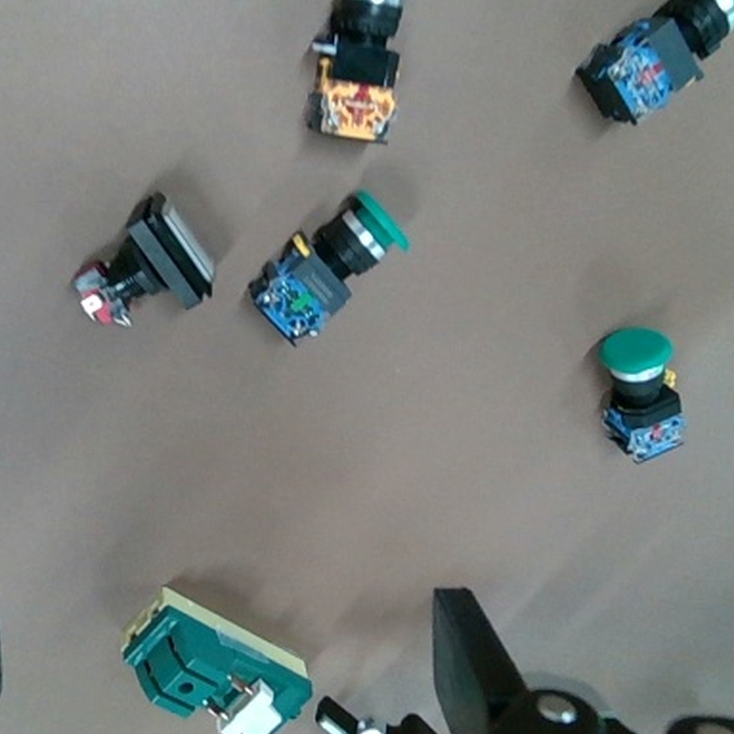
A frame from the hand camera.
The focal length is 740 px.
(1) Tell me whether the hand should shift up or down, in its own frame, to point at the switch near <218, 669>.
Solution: Down
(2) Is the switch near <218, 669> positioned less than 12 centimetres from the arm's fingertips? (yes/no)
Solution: No
